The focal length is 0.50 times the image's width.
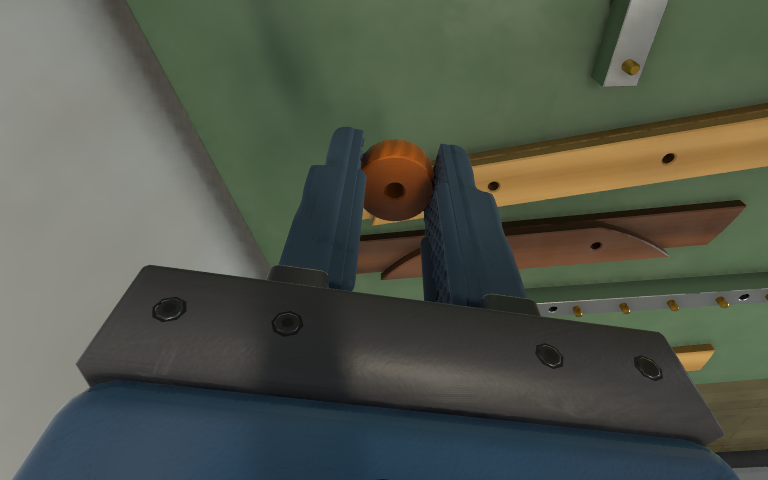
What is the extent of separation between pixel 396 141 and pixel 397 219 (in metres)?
0.029

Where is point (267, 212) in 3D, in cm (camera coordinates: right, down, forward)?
(-11.6, -2.7, 39.4)

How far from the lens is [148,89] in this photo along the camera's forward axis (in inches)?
12.56

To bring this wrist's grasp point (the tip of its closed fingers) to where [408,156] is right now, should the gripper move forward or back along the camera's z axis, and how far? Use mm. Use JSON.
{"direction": "back", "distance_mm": 18}

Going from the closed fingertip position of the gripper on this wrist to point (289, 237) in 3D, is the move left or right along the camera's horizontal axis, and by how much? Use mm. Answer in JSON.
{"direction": "left", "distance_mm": 26}

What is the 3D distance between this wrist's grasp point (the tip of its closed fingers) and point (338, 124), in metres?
0.199

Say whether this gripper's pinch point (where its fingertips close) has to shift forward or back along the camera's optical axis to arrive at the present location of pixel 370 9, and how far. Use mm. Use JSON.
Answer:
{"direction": "forward", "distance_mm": 126}

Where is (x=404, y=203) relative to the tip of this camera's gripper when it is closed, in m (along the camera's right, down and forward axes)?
(0.003, 0.014, -0.007)

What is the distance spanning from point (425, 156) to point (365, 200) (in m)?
0.027

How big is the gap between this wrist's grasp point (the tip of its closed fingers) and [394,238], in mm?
249

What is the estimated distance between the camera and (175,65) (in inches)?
11.96

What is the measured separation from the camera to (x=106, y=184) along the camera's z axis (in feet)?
0.869

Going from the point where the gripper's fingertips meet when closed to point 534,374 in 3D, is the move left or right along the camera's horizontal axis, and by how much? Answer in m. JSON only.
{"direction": "right", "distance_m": 0.019}

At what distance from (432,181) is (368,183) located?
0.89 inches

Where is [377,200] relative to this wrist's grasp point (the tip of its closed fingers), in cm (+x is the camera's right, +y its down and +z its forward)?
(-0.7, 1.3, -0.7)

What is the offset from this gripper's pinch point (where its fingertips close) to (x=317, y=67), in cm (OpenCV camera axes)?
(-5.5, -10.5, 15.2)

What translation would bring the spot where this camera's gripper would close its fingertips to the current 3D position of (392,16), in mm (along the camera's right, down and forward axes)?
(2, -131, 128)

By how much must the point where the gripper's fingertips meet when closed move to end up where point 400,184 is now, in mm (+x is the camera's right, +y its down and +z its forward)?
(2, 6, -2)

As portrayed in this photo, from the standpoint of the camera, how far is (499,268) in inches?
3.73

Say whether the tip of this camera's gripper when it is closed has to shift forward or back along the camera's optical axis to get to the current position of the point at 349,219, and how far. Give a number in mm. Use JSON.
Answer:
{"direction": "back", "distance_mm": 51}
